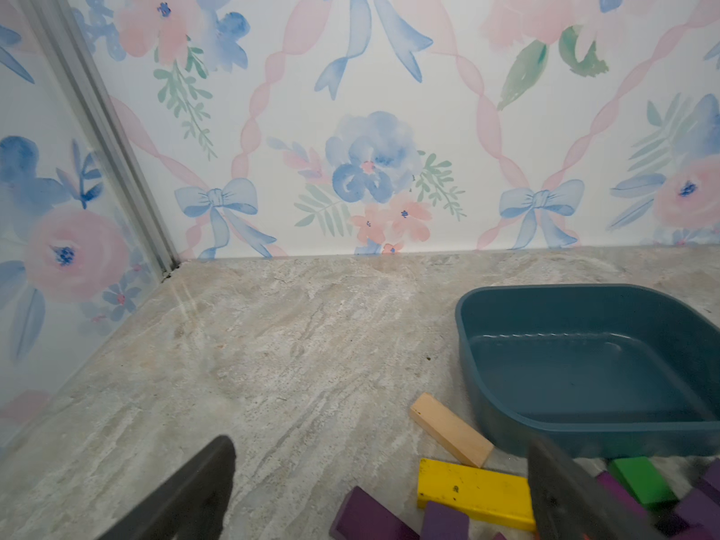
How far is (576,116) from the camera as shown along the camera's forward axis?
1.448ft

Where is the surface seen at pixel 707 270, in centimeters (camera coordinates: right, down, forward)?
(54.2, 0.1, 43.1)

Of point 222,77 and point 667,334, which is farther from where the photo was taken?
point 222,77

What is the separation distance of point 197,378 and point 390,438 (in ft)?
0.744

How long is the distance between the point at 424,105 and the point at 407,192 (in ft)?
0.416

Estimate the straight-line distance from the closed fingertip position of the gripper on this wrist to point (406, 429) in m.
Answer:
0.212

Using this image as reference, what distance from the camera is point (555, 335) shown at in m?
0.346

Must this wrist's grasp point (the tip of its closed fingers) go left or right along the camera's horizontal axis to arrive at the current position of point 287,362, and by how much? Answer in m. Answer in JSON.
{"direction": "left", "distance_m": 0.090}

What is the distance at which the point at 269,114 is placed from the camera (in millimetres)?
475

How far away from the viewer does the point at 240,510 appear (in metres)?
0.244

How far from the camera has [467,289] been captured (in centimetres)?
44.1

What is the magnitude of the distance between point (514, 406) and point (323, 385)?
196 mm

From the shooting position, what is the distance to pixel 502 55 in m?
0.413

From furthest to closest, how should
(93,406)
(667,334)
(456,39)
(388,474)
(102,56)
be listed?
(102,56) → (456,39) → (93,406) → (667,334) → (388,474)

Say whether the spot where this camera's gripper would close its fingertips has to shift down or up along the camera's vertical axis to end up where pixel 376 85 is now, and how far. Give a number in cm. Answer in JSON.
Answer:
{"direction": "up", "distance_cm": 30.4}

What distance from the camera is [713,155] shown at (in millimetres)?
449

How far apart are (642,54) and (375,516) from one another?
0.619 m

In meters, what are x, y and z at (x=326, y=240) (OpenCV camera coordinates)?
(-0.061, -0.052, 0.571)

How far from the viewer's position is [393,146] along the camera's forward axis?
1.588 ft

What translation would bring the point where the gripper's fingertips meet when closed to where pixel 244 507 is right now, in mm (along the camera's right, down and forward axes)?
(-98, 125, 152)

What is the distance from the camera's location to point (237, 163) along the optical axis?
0.515 meters

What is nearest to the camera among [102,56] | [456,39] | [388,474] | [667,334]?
[388,474]

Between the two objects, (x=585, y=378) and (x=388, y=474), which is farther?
(x=585, y=378)

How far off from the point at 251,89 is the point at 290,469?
1.523 feet

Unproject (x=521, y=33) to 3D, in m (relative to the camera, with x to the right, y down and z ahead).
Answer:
(0.221, -0.302, 0.400)

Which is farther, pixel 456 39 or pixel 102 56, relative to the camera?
pixel 102 56

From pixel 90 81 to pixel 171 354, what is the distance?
1.243ft
